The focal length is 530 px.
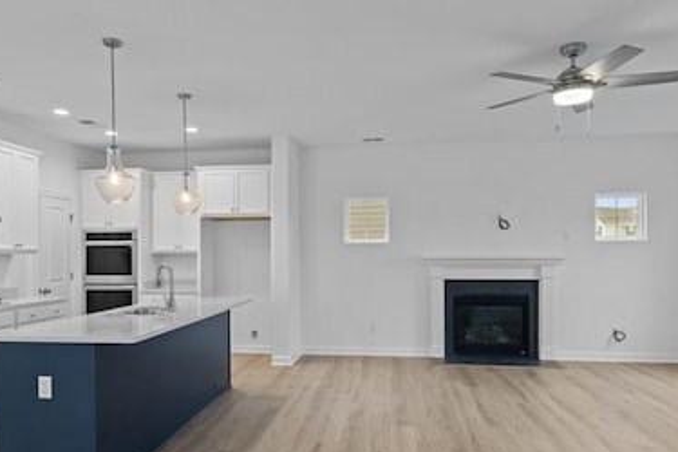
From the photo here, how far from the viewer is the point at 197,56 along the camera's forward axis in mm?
3809

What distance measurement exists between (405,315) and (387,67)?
3.82 m

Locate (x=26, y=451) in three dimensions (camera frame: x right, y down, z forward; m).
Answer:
(-1.83, 1.32, 3.00)

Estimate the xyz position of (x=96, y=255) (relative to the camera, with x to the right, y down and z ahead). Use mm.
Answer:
(-3155, 394, 6787)

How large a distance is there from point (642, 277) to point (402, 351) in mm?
3140

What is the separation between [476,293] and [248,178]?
10.8 feet

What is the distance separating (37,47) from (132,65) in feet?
2.11

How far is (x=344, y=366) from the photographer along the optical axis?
6.43 m

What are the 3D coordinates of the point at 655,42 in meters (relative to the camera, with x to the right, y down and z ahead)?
(2.11, -1.22, 3.66)

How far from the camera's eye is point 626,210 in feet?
22.6

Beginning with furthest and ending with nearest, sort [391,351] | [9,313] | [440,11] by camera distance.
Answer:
[391,351], [9,313], [440,11]

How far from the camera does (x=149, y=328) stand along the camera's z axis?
319 centimetres

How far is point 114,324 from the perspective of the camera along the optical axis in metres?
3.44

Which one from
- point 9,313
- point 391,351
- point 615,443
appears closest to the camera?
point 615,443

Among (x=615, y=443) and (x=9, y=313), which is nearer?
(x=615, y=443)

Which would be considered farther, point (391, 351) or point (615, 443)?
point (391, 351)

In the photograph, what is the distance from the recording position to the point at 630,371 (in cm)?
625

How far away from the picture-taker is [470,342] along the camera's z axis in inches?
272

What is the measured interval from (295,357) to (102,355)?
12.7ft

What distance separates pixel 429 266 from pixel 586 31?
401 centimetres

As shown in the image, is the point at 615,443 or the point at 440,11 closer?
the point at 440,11

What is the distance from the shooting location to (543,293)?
22.2ft

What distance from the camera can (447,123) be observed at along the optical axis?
601cm
